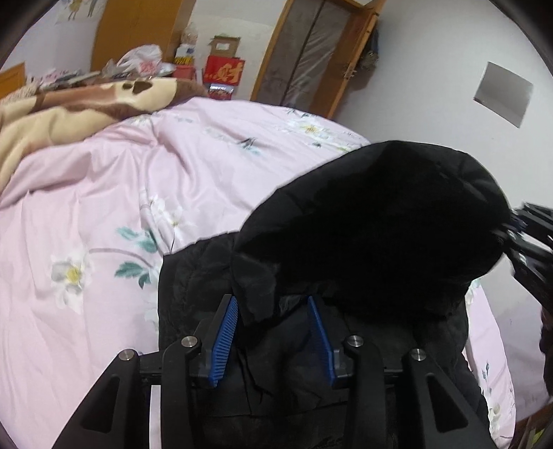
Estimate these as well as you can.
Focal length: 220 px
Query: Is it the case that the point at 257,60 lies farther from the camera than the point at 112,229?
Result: Yes
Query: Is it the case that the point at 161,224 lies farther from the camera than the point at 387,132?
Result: No
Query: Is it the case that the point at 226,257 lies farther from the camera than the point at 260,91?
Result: No
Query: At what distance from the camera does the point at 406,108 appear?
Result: 1.35 m
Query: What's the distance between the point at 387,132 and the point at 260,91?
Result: 1.68 m
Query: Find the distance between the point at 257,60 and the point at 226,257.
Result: 2.59 m
